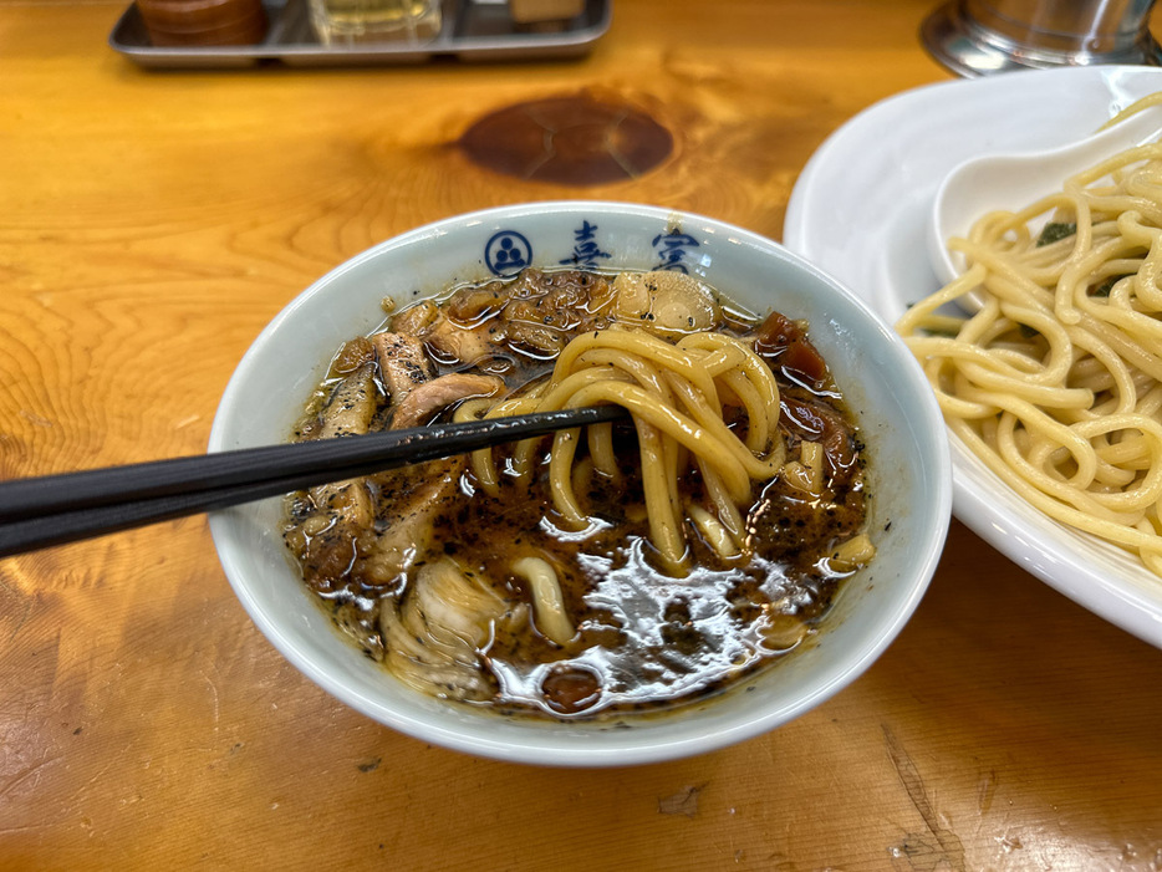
<question>Width of the bowl rim near (561, 738) please. Tell me briefly.</question>
<answer>Maybe 13.5cm.</answer>
<question>Camera-to-bowl rim near (561, 738) range? Tell me briefly.</question>
<answer>Depth: 14.7cm.</answer>
